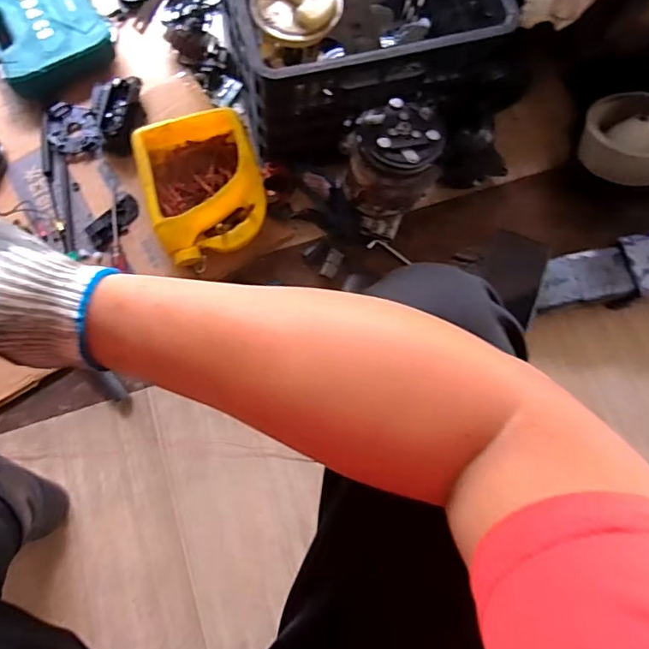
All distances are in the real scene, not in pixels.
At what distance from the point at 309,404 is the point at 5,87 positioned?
3.118ft

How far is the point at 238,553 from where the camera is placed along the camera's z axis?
764mm

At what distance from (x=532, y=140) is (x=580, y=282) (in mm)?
287

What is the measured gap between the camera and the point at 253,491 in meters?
0.776

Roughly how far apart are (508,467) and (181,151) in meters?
0.778

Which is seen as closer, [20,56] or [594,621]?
[594,621]

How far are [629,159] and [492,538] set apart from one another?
80.6 centimetres

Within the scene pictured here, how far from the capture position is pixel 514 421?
24.0 cm

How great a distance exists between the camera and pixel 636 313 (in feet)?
2.962

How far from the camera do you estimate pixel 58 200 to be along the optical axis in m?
0.822

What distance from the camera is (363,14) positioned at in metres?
0.756

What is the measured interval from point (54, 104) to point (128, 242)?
0.308 m

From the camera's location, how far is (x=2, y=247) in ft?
0.829

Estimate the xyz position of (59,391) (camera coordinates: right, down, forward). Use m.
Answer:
(-0.409, 0.099, 0.775)

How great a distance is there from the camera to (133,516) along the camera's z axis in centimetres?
75.8

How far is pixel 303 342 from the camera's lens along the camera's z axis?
25.1 centimetres

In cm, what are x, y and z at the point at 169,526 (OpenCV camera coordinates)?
(-22.6, 27.8, 76.1)

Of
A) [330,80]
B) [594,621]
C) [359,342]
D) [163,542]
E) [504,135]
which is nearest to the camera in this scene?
[594,621]

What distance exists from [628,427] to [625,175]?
0.392 meters

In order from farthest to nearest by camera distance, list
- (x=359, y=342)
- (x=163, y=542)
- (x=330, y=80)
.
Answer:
(x=163, y=542), (x=330, y=80), (x=359, y=342)

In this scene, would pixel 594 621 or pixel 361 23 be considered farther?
pixel 361 23

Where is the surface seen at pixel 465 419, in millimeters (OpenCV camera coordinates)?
(58, 38, 240)

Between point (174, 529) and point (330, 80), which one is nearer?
point (330, 80)
